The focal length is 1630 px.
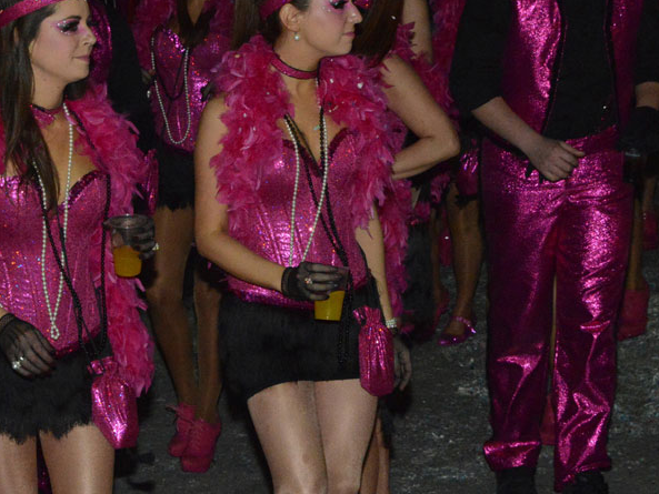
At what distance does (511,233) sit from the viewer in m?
5.68

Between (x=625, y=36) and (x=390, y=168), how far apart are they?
1.50 m

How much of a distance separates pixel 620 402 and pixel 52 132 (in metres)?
3.53

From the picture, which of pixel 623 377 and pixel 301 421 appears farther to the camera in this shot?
pixel 623 377

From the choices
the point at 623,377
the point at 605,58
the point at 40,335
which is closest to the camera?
the point at 40,335

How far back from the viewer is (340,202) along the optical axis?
14.4 ft

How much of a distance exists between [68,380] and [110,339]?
0.21 metres

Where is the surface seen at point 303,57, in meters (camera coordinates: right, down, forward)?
(-0.07, -0.52, 4.41)

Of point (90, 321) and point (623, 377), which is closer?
point (90, 321)

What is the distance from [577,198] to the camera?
5588 mm

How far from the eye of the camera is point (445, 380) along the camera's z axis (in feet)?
23.9

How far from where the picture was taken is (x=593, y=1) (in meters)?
5.56

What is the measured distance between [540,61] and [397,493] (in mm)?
1672

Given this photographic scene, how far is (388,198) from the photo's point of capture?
4.74 m

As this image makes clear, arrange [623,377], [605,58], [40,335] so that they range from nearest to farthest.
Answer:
[40,335]
[605,58]
[623,377]

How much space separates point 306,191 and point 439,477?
213 cm

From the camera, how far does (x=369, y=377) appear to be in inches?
166

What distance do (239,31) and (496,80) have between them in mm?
1390

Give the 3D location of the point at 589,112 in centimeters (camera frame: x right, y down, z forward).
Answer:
(89, -46, 557)

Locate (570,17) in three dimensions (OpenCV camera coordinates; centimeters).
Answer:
(82, -78, 553)

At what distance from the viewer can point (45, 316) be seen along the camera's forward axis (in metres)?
4.11

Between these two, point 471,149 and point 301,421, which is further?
point 471,149

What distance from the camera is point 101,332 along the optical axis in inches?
166
